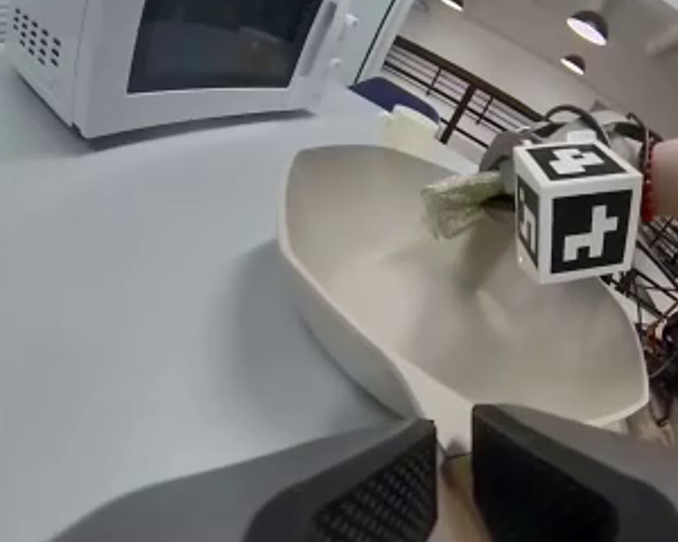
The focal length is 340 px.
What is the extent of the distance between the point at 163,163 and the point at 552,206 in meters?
0.35

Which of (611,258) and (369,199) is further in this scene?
(369,199)

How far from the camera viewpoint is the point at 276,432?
19.0cm

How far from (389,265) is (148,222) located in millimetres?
213

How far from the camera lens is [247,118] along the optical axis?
1.612 feet

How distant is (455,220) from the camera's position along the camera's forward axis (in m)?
0.33

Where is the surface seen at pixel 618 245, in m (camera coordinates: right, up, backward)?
(0.162, 0.014, -0.156)

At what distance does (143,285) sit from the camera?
23.1 cm

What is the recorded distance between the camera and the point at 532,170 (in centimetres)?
16.7

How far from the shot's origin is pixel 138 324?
0.21m

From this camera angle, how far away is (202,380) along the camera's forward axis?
0.20 metres

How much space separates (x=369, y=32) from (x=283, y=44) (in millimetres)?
2081

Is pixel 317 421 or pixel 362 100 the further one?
pixel 362 100

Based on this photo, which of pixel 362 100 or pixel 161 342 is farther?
pixel 362 100

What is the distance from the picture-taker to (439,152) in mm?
727

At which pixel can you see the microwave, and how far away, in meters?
[186,23], 0.293 meters

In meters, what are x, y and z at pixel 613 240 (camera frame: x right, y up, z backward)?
(0.158, 0.016, -0.156)

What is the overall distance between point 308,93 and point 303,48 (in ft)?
0.29
